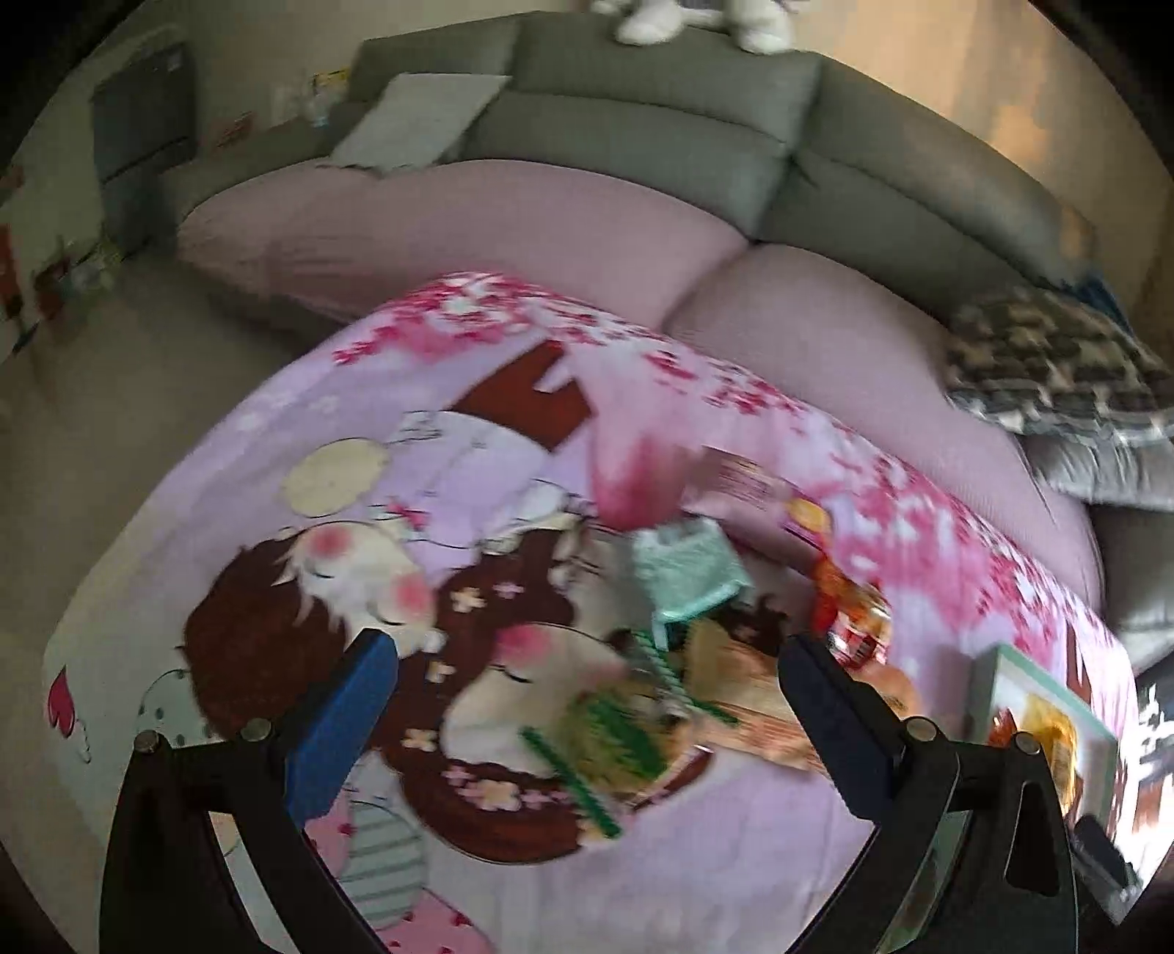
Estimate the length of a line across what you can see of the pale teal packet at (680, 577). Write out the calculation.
True span: about 5.1 cm
Opposite edges: (648, 530), (706, 615)
Span in pixels = sqrt((706 - 648)^2 + (615 - 530)^2) = 103 px
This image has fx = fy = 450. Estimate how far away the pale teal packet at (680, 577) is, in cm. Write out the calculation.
Depth = focal length * true span / span in pixels = 450 * 5.1 / 103 = 22.3 cm
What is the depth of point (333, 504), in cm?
22.4
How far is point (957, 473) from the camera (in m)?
0.337
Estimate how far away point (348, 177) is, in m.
0.691
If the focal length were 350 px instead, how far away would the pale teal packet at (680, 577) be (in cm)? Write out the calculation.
Depth = focal length * true span / span in pixels = 350 * 5.1 / 103 = 17.3 cm
